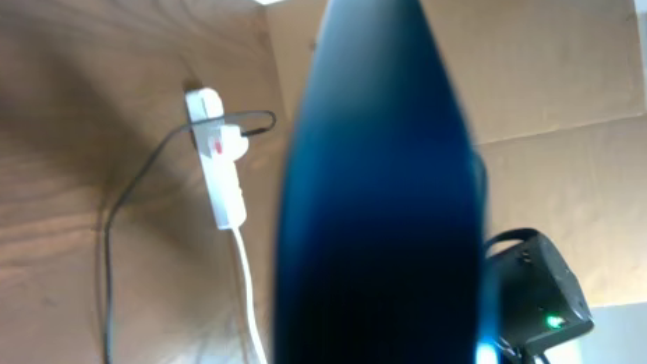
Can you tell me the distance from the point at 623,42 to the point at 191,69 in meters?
0.812

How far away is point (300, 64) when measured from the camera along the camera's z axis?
1042 mm

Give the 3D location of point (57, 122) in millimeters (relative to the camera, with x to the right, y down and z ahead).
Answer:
(-244, -56, 435)

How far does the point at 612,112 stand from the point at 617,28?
0.166 metres

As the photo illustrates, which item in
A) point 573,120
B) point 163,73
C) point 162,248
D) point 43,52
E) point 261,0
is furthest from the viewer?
point 261,0

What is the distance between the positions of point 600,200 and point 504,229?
0.684ft

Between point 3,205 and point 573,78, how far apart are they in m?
0.936

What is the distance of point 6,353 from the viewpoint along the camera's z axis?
359mm

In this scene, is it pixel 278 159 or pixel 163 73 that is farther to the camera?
pixel 278 159

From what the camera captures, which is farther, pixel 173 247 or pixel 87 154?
pixel 173 247

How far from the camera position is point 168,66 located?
0.626m

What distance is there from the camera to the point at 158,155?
1.885 feet

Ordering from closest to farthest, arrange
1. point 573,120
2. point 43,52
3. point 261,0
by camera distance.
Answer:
point 43,52, point 573,120, point 261,0

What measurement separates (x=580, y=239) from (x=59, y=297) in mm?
943

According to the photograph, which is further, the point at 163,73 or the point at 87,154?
the point at 163,73

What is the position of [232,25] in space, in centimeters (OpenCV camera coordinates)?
(-17.1, -29.4, 85.6)

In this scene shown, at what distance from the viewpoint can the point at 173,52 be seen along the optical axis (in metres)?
0.643

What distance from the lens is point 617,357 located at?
3.297 meters

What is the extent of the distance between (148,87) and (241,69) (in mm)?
311

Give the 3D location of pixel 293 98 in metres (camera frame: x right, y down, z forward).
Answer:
(-0.068, -0.196, 1.059)

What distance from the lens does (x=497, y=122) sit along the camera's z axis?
3.047 feet

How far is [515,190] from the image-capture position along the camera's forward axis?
94.8 cm

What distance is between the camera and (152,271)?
0.530 m
